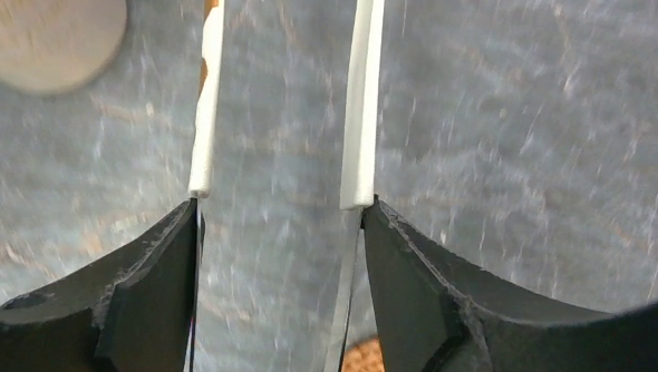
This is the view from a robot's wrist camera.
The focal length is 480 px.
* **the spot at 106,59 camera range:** 243mm.
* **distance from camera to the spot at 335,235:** 251mm.
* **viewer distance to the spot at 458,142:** 261mm.
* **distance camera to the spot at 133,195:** 247mm.
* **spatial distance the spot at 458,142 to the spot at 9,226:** 241mm.
